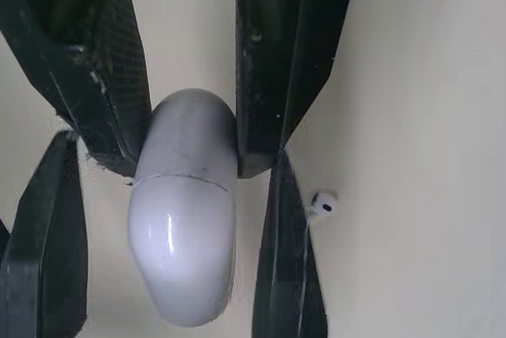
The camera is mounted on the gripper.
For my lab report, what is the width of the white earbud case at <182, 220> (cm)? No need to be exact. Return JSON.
{"estimate_cm": 2}

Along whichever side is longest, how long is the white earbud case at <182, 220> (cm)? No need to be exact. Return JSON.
{"estimate_cm": 5}

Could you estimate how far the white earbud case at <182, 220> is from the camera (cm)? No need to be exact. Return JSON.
{"estimate_cm": 7}

